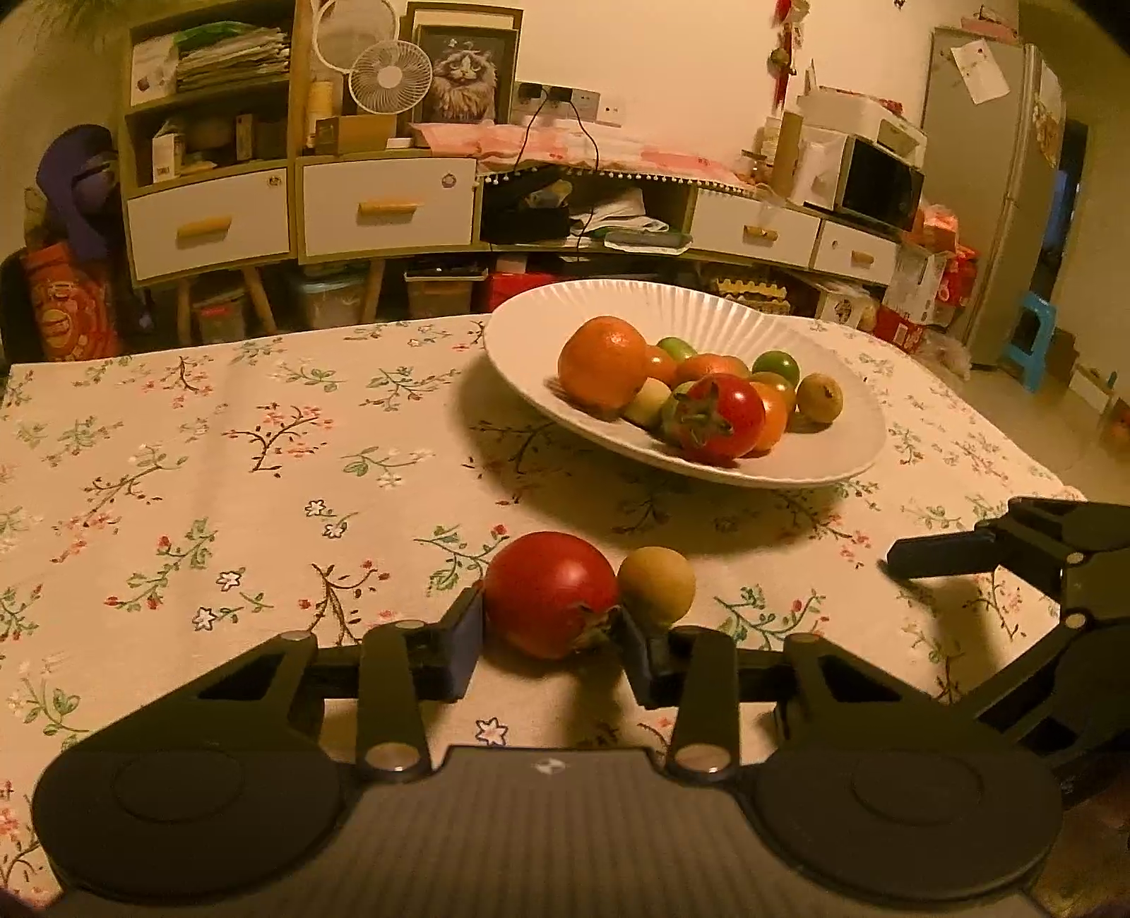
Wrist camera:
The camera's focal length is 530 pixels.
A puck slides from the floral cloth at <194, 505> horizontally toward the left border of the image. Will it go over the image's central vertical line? no
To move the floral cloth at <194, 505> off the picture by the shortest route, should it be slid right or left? left
